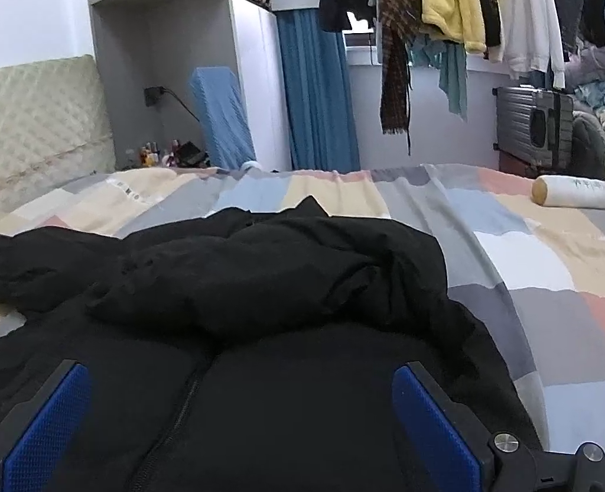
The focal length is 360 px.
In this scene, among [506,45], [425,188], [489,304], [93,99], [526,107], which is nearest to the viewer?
[489,304]

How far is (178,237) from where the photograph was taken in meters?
0.55

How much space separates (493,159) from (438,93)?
54.8 cm

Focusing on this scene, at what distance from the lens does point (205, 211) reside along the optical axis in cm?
74.9

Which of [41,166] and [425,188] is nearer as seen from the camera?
[425,188]

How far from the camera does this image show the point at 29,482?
53 millimetres

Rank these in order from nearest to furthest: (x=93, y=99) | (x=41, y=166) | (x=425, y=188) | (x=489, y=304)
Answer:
(x=489, y=304) < (x=425, y=188) < (x=41, y=166) < (x=93, y=99)

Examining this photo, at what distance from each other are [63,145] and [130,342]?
956mm

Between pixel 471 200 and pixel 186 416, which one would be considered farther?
pixel 471 200

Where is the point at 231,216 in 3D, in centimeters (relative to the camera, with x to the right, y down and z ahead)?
(-12.1, -5.1, 61.7)

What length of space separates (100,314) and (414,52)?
1859mm

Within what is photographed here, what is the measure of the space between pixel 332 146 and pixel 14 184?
1.77 metres

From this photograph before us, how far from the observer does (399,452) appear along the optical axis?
0.709 ft

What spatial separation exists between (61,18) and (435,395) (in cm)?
156.4

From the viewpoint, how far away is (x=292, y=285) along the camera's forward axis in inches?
12.63

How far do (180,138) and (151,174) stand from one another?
0.71 metres

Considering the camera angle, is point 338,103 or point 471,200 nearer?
point 471,200

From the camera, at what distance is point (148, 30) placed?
133.6 centimetres

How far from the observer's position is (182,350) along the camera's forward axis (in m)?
0.32

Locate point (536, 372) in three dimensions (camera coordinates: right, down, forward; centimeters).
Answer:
(23.7, 11.8, 28.8)

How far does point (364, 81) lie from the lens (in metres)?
2.06

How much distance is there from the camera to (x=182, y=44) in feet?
4.45

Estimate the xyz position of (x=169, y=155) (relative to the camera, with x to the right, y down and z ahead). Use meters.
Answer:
(-0.531, -0.375, 1.374)
